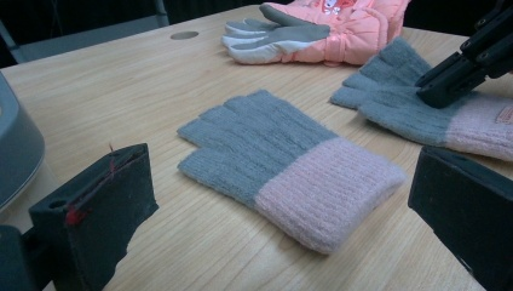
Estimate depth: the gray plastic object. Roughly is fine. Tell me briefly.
0.08m from the camera.
